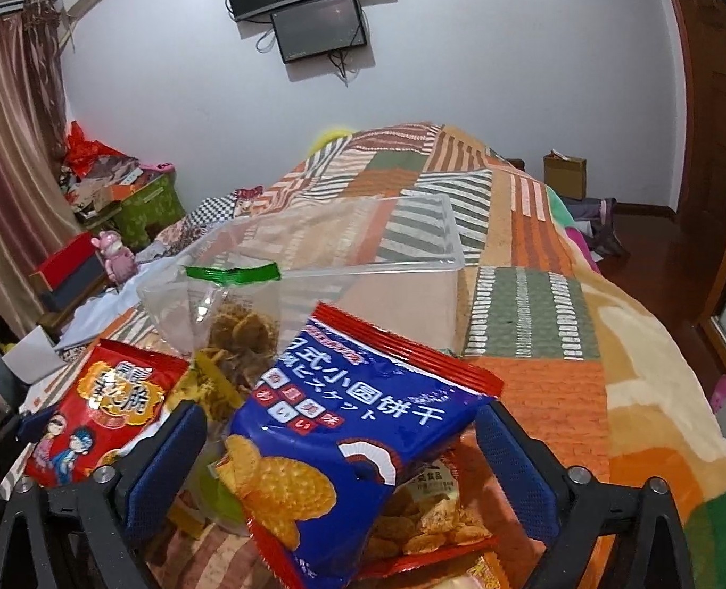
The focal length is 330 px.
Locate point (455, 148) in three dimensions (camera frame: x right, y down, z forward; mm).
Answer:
(197, -307, 625)

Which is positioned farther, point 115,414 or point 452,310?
point 452,310

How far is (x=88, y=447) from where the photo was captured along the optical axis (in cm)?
11.4

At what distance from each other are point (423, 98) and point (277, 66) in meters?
0.71

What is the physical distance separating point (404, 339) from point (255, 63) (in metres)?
1.69

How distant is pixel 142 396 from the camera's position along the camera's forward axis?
14.5 cm

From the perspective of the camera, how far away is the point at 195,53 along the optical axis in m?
1.19

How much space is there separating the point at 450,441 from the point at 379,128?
2.506 ft

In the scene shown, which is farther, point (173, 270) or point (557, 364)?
point (173, 270)

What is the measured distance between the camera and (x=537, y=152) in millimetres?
1419

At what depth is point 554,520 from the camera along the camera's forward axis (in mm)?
54

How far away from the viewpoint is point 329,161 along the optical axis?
63.6cm

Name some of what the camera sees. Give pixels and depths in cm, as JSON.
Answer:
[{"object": "patchwork quilt", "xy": [535, 261], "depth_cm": 30.5}, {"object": "blue round-biscuit packet", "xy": [349, 452], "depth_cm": 9.3}, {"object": "pink toy", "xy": [117, 255], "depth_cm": 90.6}]

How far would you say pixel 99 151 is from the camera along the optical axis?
141.5 centimetres

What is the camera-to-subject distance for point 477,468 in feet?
0.46

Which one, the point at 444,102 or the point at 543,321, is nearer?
the point at 543,321

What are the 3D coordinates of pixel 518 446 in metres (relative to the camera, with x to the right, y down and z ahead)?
(0.046, 0.042, 0.079)

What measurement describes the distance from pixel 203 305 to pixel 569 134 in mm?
1852
